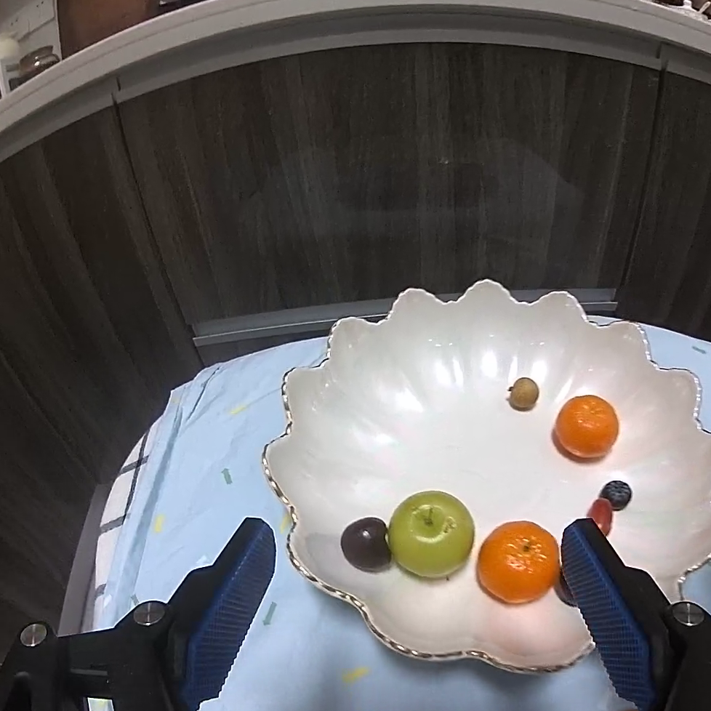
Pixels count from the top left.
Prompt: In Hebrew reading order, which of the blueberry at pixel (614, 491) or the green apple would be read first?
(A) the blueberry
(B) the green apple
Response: A

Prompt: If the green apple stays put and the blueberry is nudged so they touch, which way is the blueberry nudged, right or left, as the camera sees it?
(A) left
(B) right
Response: A

